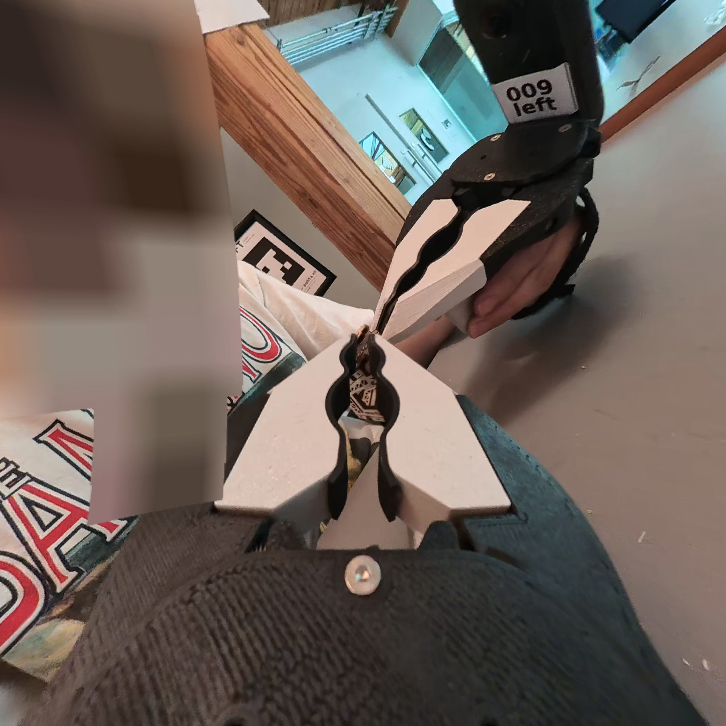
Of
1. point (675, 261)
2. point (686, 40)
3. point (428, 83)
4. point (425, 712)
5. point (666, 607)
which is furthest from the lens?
point (428, 83)

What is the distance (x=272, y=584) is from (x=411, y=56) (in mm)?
6169

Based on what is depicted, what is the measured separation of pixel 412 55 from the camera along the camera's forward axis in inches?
170.03

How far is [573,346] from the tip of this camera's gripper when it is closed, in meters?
0.14

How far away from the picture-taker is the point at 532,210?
145 millimetres

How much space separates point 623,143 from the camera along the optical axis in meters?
0.40

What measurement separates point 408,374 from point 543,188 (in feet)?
0.41

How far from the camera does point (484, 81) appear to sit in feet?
14.04

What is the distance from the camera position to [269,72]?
0.74 m

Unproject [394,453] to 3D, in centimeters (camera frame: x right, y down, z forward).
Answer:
(0.8, 2.2, 7.5)

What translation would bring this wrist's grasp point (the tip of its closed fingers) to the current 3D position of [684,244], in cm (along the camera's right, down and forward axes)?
(19.3, -5.7, 3.0)

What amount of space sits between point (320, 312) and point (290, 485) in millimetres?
387

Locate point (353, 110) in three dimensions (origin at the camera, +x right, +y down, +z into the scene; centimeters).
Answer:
(-11.1, -300.8, 363.6)

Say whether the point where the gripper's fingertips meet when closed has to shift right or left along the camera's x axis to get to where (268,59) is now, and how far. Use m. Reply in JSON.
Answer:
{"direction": "left", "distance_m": 0.231}

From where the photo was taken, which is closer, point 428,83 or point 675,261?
point 675,261

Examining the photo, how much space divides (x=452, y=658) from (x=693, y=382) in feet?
0.49

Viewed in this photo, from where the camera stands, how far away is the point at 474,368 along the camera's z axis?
262 millimetres

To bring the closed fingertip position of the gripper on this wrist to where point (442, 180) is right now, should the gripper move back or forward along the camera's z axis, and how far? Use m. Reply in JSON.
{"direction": "forward", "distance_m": 0.046}

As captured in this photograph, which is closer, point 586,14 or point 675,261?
point 586,14

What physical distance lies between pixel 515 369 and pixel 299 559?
207 mm

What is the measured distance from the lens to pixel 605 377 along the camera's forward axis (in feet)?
0.51

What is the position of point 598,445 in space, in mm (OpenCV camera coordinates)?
(103, 36, 133)

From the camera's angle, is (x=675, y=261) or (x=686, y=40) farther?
(x=686, y=40)

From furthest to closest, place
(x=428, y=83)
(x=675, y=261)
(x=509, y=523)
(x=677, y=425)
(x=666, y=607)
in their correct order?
(x=428, y=83)
(x=675, y=261)
(x=677, y=425)
(x=666, y=607)
(x=509, y=523)

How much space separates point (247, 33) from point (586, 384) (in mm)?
1065

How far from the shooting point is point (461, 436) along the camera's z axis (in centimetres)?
8.0

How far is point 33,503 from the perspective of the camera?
0.23 m
